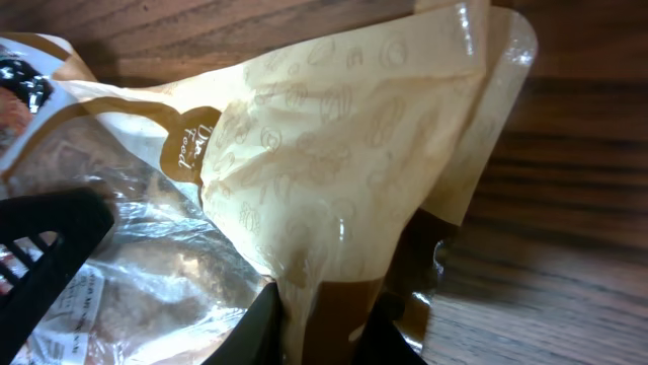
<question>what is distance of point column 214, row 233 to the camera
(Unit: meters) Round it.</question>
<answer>0.11 m</answer>
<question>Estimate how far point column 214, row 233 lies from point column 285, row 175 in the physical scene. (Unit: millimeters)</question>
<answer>47 mm</answer>
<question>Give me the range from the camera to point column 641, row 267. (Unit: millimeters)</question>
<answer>64 mm</answer>
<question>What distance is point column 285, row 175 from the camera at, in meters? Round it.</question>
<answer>0.08 m</answer>
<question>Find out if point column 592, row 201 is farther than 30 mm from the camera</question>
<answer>yes</answer>
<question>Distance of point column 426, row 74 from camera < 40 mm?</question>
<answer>no</answer>
